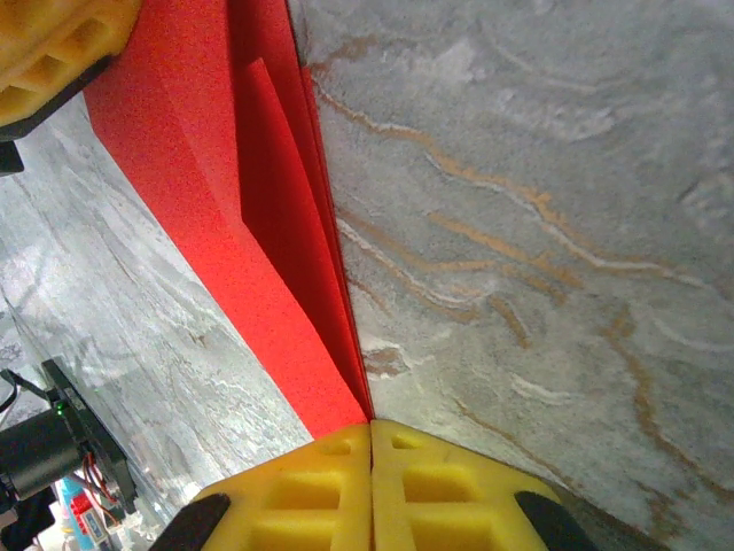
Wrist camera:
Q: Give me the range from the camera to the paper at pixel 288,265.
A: 0.096 metres
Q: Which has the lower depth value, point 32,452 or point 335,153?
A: point 335,153
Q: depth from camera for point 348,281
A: 0.084 metres
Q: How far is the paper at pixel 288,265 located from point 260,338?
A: 0.029 metres
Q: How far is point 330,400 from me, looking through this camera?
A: 0.101 metres
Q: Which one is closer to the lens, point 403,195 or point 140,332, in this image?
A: point 403,195
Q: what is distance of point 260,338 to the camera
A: 0.116 metres
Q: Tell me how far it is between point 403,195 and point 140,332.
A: 0.168 metres
